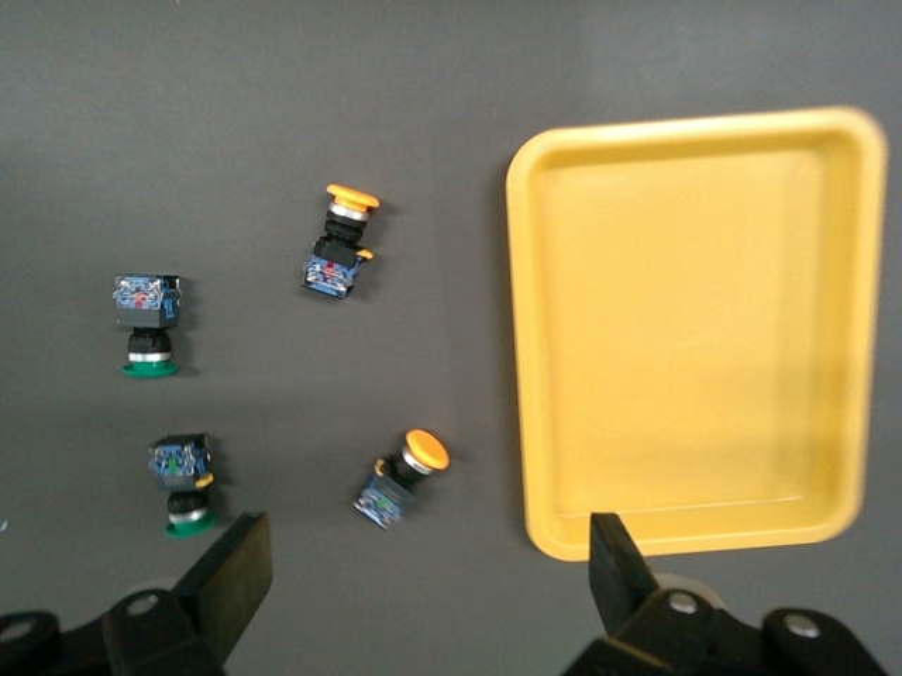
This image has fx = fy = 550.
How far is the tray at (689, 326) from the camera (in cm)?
42.6
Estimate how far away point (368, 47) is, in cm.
39.4
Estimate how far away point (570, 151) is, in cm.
38.4
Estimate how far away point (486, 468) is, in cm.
45.9
